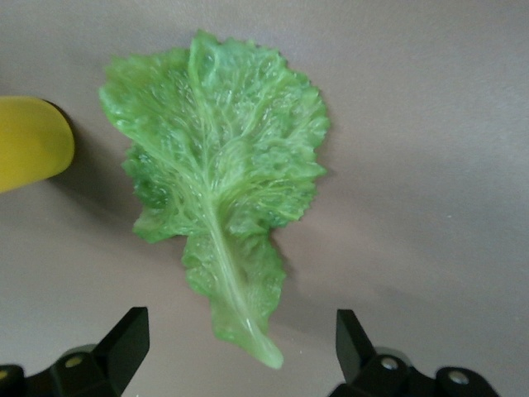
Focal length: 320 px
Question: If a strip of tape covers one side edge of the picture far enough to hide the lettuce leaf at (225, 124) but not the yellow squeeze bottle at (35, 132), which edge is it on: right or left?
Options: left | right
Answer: right

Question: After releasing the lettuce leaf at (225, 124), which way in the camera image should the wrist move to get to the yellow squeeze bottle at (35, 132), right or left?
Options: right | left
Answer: left

